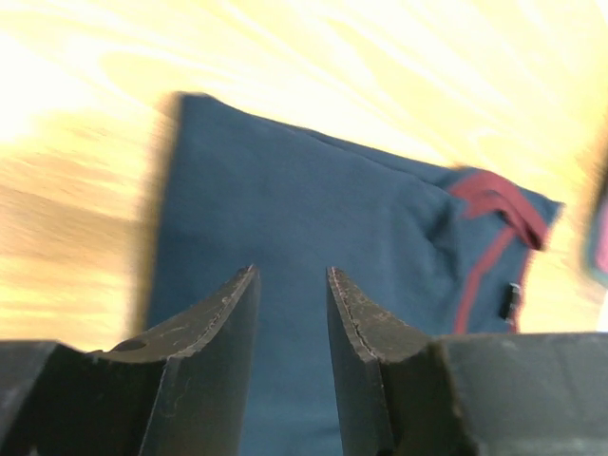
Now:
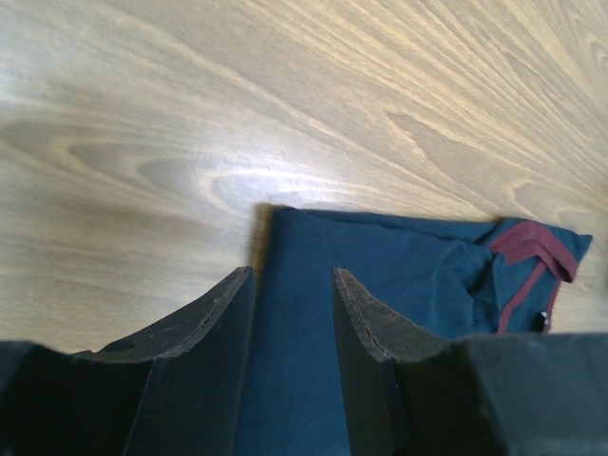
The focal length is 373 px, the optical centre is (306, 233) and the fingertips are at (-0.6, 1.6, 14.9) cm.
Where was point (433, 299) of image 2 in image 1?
[386, 240]
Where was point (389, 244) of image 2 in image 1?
[329, 163]
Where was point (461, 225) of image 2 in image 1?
[416, 163]
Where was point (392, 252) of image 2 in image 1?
[332, 173]
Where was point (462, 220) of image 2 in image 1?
[418, 161]
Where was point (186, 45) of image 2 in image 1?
out of view
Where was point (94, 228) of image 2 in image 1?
out of view
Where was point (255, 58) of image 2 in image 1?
out of view
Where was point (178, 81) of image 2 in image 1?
out of view
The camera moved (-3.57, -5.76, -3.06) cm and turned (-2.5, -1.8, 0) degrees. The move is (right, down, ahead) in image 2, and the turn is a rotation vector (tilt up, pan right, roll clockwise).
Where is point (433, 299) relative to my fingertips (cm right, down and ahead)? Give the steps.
In image 1: (386, 240)
Lens distortion: small
Without the rotation = (386, 240) rotated by (2.5, 1.8, 0) degrees = (398, 224)
Disparity in y = 224 - 299 = -75 px
Pixels from centre = 224 - 233 = -9 px
Depth = (focal length * move down - pixels from centre * move ahead) / disparity = (373 * (-5.76) - (-9) * (-3.06)) / (-75) = (-2148.48 - 27.54) / (-75) = -2176.02 / (-75) = 29.0 cm
Right of the camera = (x - centre x) * depth / focal length = (433 - 306) * 29.0 / 373 = 9.9 cm
Down from the camera = (y - centre y) * depth / focal length = (299 - 233) * 29.0 / 373 = 5.1 cm
Offset = (right, down, depth) - fingertips = (9.9, 5.1, 29.0) - (-0.6, 1.6, 14.9) = (10.5, 3.5, 14.1) cm
Is that point where the fingertips would close? no
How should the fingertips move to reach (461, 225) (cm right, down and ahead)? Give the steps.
In image 1: (416, 163)
Lens distortion: small
Without the rotation = (416, 163) rotated by (2.5, 1.8, 0) degrees = (430, 145)
Disparity in y = 145 - 225 = -80 px
Pixels from centre = 145 - 233 = -88 px
Depth = (focal length * move down - pixels from centre * move ahead) / disparity = (373 * (-5.76) - (-88) * (-3.06)) / (-80) = (-2148.48 - 269.28) / (-80) = -2417.76 / (-80) = 30.2 cm
Right of the camera = (x - centre x) * depth / focal length = (461 - 306) * 30.2 / 373 = 12.5 cm
Down from the camera = (y - centre y) * depth / focal length = (225 - 233) * 30.2 / 373 = -0.6 cm
Offset = (right, down, depth) - fingertips = (12.5, -0.6, 30.2) - (-0.6, 1.6, 14.9) = (13.1, -2.2, 15.3) cm
Is that point where the fingertips would close? no
